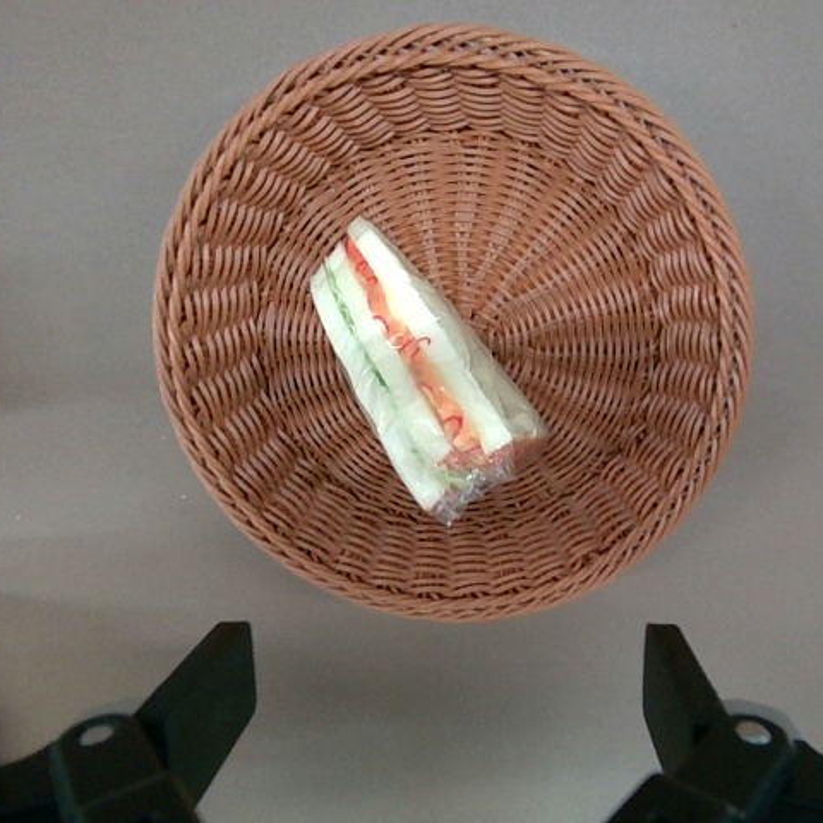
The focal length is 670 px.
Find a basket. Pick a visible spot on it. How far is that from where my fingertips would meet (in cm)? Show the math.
Where the fingertips would meet: pixel (454, 633), depth: about 16.3 cm
Basket: pixel (638, 259), depth: about 35.4 cm
Ahead = object depth - fingertip depth = 35.4 - 16.3 = 19.1 cm
Right of the fingertips: about 8.4 cm
Down from the fingertips: about -13.8 cm
Straight-line distance = sqrt(ahead^2 + right^2 + down^2) = sqrt(19.1^2 + 8.4^2 + (-13.8)^2) = 25.0 cm
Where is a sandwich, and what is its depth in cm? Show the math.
Pixel: (424, 369)
Opposite edges: (360, 403), (465, 323)
Size in pixels = sqrt((465 - 360)^2 + (403 - 323)^2) = 132 px
Physical size: about 5.8 cm
Distance = focal length * physical size / size in pixels = 670 * 5.8 / 132 = 29.4 cm
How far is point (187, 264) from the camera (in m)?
0.312
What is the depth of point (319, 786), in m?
0.466
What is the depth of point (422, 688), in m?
0.444
